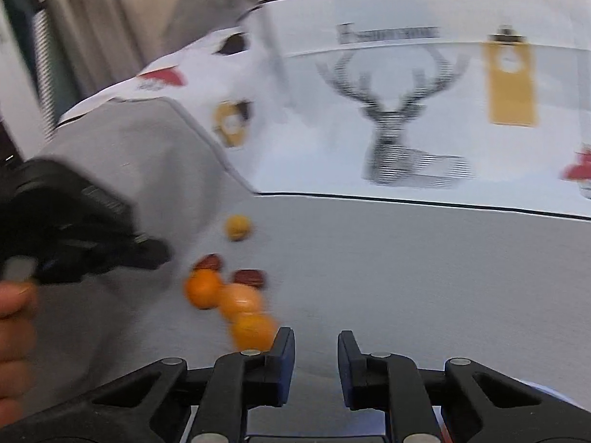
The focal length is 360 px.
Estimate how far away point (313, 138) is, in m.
0.481
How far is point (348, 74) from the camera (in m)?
0.448
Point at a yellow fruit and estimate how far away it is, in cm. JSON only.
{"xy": [238, 225], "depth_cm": 38.2}
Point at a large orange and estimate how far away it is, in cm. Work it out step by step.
Location: (238, 299)
Opposite edges: (218, 306), (259, 292)
Apparent span = √((259 − 218)² + (306 − 292)²) = 43 px
True span ≈ 3.7 cm
Depth = focal length × true span ÷ apparent span = 360 × 3.7 ÷ 43 = 31.0 cm
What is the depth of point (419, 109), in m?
0.418
